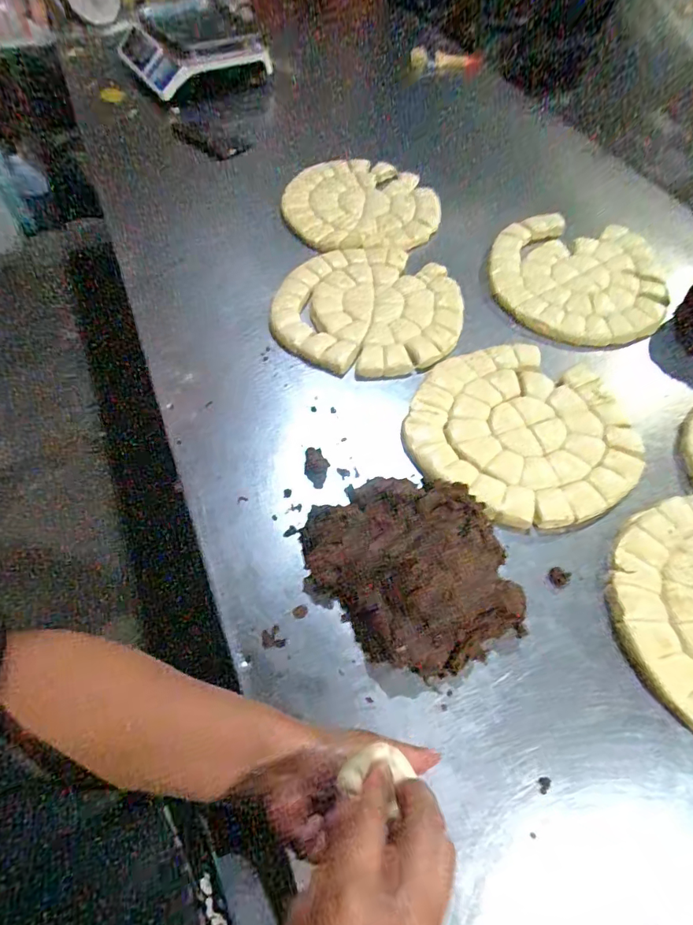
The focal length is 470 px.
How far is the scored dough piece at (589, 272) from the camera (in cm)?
92.6
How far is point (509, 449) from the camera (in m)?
0.713
